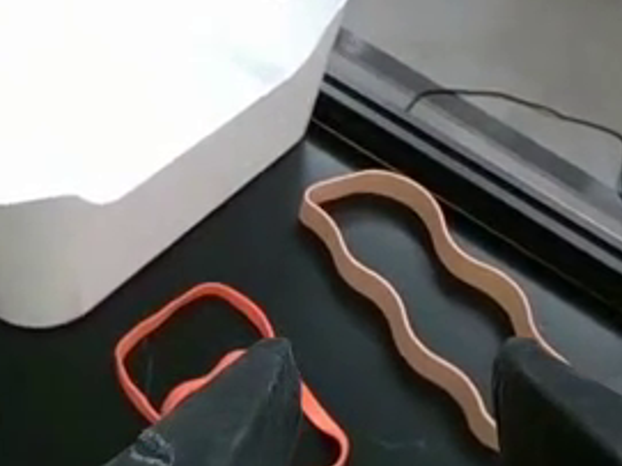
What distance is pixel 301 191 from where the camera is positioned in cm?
35.0

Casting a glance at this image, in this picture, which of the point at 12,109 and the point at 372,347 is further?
the point at 12,109

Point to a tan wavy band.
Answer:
[407, 301]

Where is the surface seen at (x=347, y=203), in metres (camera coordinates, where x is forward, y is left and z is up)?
(0.347, -0.017, 0.014)

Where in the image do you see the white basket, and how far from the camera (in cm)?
[65,60], 35.9 cm

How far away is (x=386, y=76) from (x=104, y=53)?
58.93 inches

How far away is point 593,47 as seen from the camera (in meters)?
2.02

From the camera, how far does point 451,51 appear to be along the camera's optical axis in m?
1.92

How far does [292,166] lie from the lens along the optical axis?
359mm

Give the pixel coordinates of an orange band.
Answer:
(207, 338)

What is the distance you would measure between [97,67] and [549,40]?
1865 millimetres

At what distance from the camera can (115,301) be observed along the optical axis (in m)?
0.30

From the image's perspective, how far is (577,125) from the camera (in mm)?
1791

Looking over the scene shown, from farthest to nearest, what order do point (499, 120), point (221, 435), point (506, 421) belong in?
point (499, 120) → point (506, 421) → point (221, 435)

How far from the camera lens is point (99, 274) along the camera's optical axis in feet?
0.92

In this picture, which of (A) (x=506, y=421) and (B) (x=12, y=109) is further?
(B) (x=12, y=109)

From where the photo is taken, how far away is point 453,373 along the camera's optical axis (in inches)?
11.12

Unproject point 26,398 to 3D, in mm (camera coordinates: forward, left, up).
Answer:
(266, 101, -59)

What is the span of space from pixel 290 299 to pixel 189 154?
2.92 inches

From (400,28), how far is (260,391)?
6.444 feet
